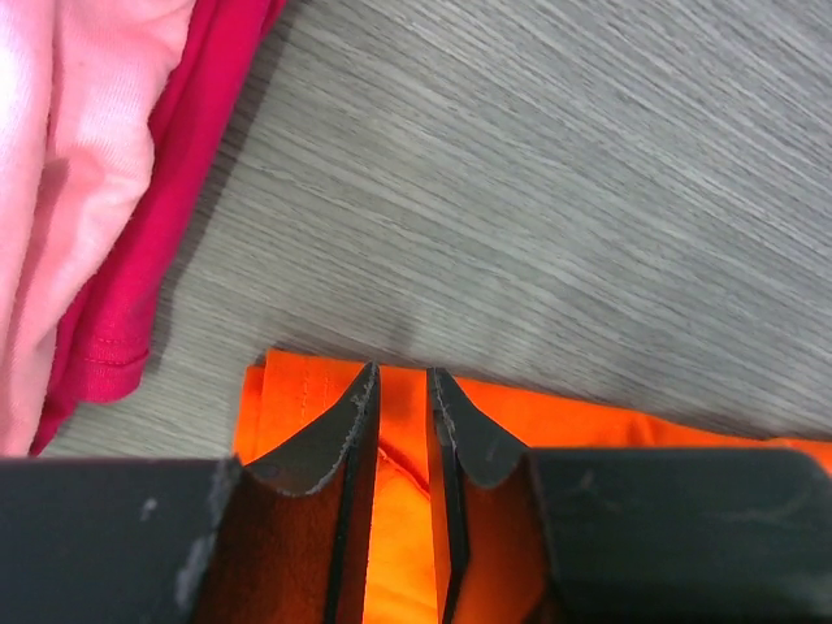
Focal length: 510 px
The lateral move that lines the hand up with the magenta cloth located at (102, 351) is 0.082 meters left.
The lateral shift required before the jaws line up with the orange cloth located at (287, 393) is 0.034 meters left.
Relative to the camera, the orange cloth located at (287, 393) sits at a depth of 0.148 meters.
